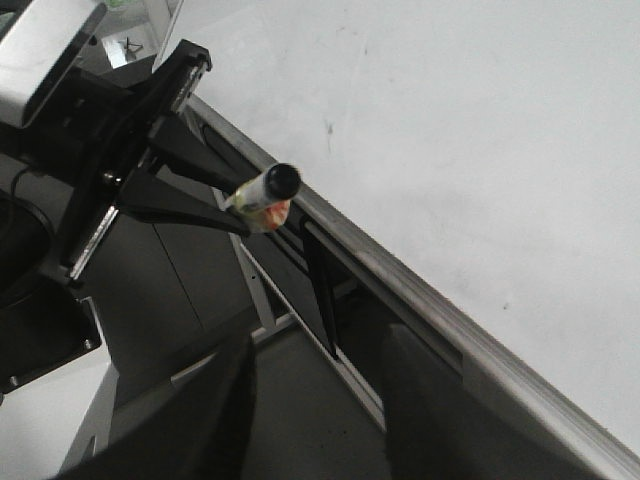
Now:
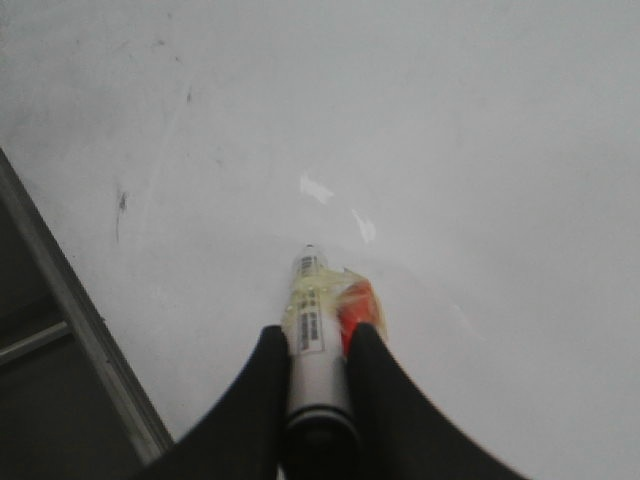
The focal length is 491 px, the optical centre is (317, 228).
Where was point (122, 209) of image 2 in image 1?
[330, 133]
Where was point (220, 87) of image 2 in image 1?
[385, 37]
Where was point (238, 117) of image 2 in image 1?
[399, 49]
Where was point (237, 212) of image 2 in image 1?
[406, 103]
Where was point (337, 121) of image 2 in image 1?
[465, 24]
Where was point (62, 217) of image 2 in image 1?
[290, 155]
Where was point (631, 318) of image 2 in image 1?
out of view
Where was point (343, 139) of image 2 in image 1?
[470, 33]
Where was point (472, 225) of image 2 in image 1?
[558, 46]
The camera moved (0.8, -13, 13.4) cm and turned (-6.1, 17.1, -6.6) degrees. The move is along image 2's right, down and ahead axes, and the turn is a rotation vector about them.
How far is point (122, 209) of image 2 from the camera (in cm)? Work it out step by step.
Match in image 1: (330, 133)
Lens distortion: small
Corrected for the turn = (330, 133) rotated by (6.1, -17.1, 6.6) degrees = (194, 66)
Parallax in y = 66 − 209 = -143 px
Pixels from centre = 66 − 228 = -162 px
Depth = (focal length × move down − pixels from centre × move ahead) ÷ parallax = (491 × (-13) − (-162) × 13.4) ÷ (-143) = (-6383 − (-2170.8)) ÷ (-143) = -4212.2 ÷ (-143) = 29.5 cm
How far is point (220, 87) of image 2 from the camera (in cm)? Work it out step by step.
Match in image 1: (385, 37)
Lens distortion: small
Corrected for the turn = (385, 37) rotated by (6.1, -17.1, 6.6) degrees = (263, -24)
Parallax in y = -24 − 87 = -111 px
Pixels from centre = -24 − 228 = -252 px
Depth = (focal length × move down − pixels from centre × move ahead) ÷ parallax = (491 × (-13) − (-252) × 13.4) ÷ (-111) = (-6383 − (-3376.8)) ÷ (-111) = -3006.2 ÷ (-111) = 27.1 cm
